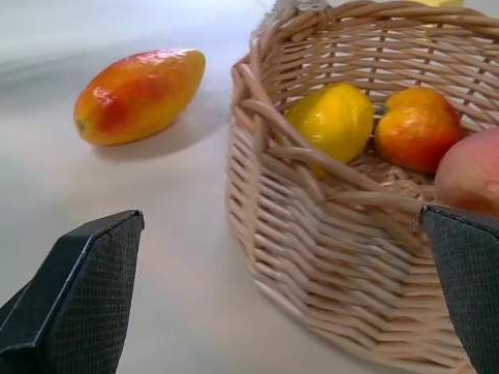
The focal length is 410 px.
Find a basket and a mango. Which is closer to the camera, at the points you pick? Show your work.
Basket: at (334, 257), depth: about 15.8 cm
Mango: at (137, 95), depth: about 27.8 cm
Comparison: 15.8 < 27.8
Answer: basket
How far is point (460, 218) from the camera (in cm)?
8.6
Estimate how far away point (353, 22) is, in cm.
25.8
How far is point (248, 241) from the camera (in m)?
0.206
